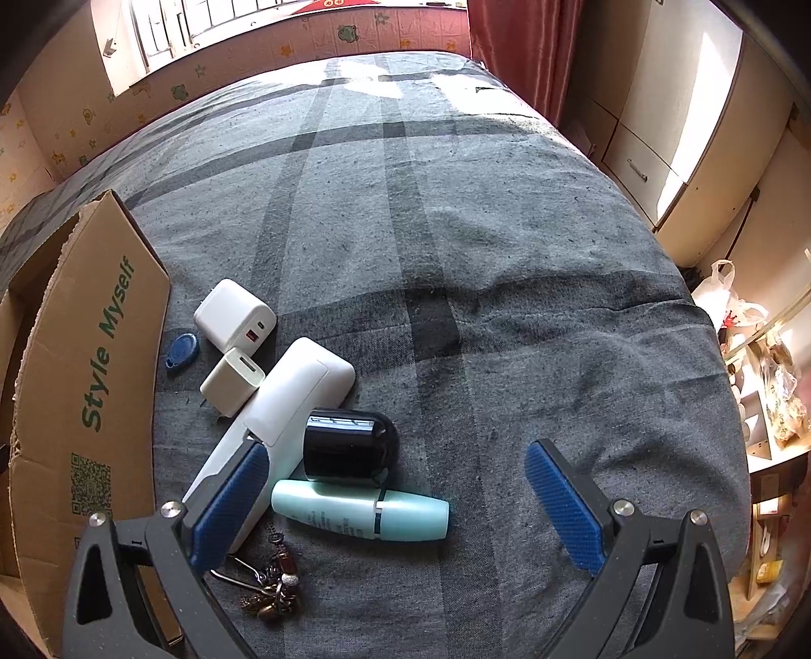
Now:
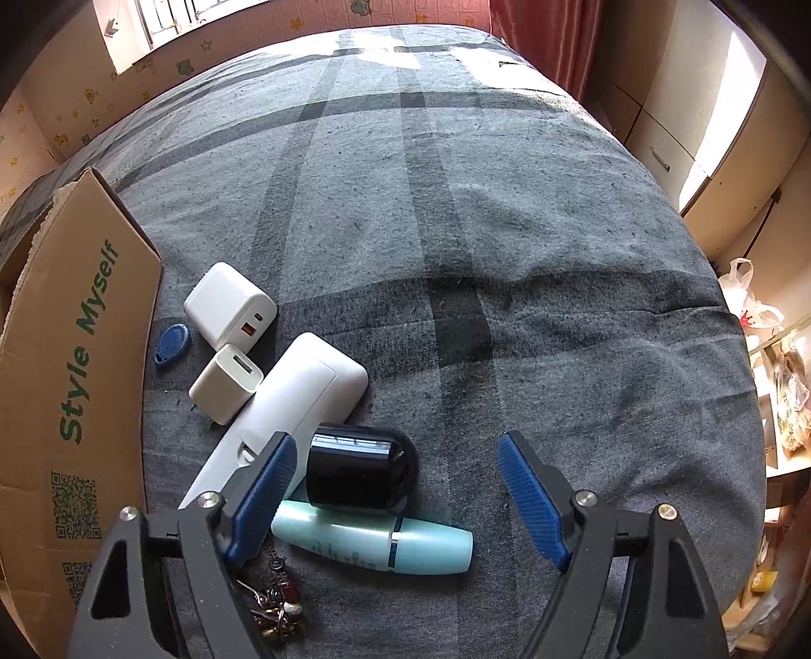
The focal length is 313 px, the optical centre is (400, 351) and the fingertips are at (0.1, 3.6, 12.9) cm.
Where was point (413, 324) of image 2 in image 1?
[393, 327]
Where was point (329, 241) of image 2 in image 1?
[321, 261]
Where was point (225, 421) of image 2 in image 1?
[231, 414]
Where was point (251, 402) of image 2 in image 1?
[255, 395]
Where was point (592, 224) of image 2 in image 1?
[554, 235]
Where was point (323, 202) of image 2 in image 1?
[314, 227]
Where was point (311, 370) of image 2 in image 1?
[306, 368]
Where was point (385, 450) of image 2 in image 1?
[369, 427]
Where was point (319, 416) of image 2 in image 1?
[312, 406]
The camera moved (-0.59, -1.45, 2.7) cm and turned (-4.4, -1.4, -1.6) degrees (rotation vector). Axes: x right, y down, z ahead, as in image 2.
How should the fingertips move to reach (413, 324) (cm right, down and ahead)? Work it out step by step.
Same point in image 1: (393, 327)
Lens distortion: small
With the camera's turn undone = (393, 327) rotated by (4.4, 1.4, 1.6) degrees = (402, 303)
Shift in y = 303 − 324 = -21 px
Pixels from centre = 303 − 351 = -48 px
Depth = (focal length × move down − pixels from centre × move ahead) / shift = (313 × (-1.45) − (-48) × 2.7) / (-21) = (-453.85 − (-129.6)) / (-21) = -324.25 / (-21) = 15.4 cm
Right of the camera = (x − centre x) × depth / focal length = (413 − 400) × 15.4 / 313 = 0.6 cm
Down from the camera = (y − centre y) × depth / focal length = (324 − 351) × 15.4 / 313 = -1.3 cm
From the fingertips = (right, down, depth) − fingertips = (0.6, -1.3, 15.4) − (0.1, 3.6, 12.9) = (0.5, -4.9, 2.5) cm
If I closed now, would that point be between the fingertips? no
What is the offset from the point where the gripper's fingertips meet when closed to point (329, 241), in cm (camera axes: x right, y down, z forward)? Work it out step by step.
Same point in image 1: (321, 261)
Lens distortion: small
With the camera's turn undone = (321, 261) rotated by (4.4, 1.4, 1.6) degrees = (330, 233)
Shift in y = 233 − 241 = -8 px, too small to triangulate
Estimated depth ≈ 18.5 cm
Right of the camera ≈ -4.4 cm
Down from the camera ≈ -6.9 cm
From the fingertips = (right, down, depth) − fingertips = (-4.4, -6.9, 18.5) − (0.1, 3.6, 12.9) = (-4.5, -10.5, 5.6) cm
If I closed now, would that point be between the fingertips? no
